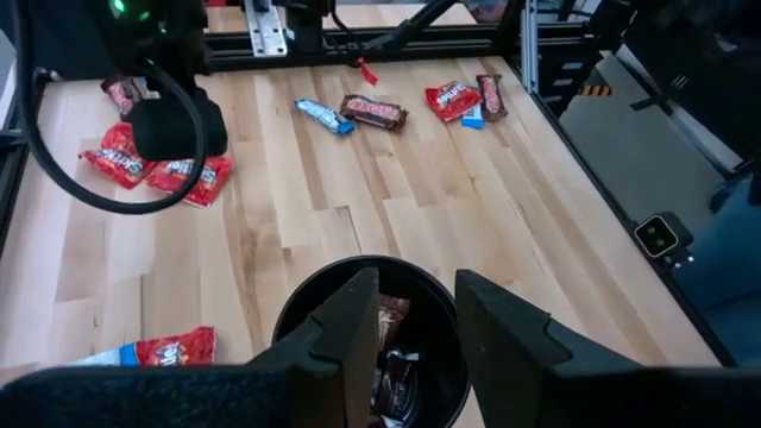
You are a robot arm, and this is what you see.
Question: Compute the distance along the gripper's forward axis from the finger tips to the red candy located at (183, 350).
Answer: 7.4in.

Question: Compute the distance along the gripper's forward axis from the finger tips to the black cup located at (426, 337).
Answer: 7.9in.

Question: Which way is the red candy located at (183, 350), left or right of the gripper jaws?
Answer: Left.

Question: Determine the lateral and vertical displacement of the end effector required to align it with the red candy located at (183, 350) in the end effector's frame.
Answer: Left: 7.6in and down: 6.9in.

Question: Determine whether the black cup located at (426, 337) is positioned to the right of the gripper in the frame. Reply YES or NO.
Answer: YES.

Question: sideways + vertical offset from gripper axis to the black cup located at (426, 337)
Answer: Right: 1.1in and down: 6.7in.

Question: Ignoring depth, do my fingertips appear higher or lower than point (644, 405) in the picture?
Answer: Higher.

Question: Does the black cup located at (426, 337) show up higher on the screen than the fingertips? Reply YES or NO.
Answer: NO.

